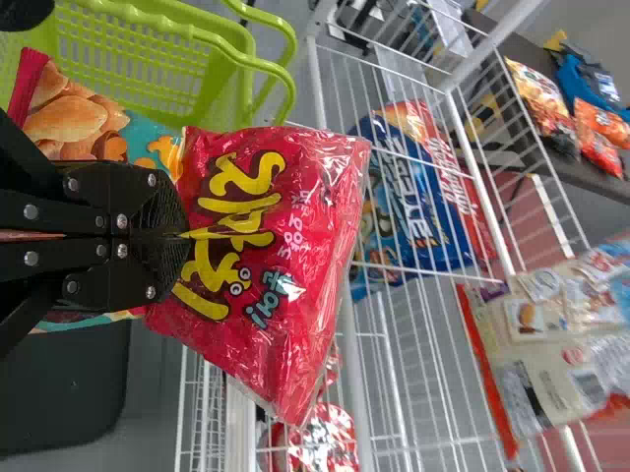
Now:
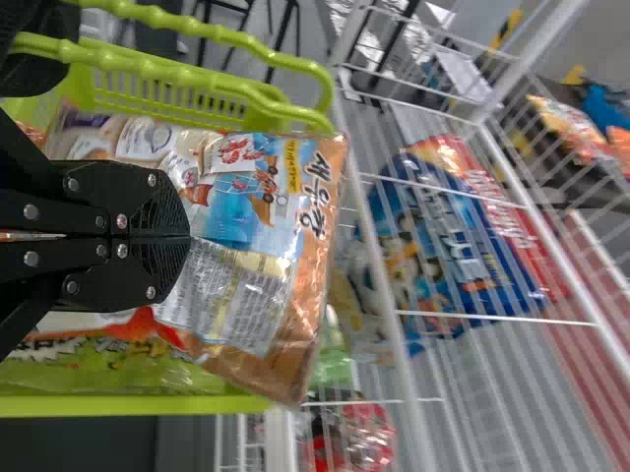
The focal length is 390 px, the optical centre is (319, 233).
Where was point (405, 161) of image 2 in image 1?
[373, 122]
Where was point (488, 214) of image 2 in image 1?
[440, 181]
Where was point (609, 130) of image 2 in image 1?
[575, 102]
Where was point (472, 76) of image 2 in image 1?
[458, 30]
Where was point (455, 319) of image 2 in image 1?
[397, 271]
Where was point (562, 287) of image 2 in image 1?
[492, 250]
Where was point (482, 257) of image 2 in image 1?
[429, 218]
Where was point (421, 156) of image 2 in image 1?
[389, 120]
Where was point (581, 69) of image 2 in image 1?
[563, 35]
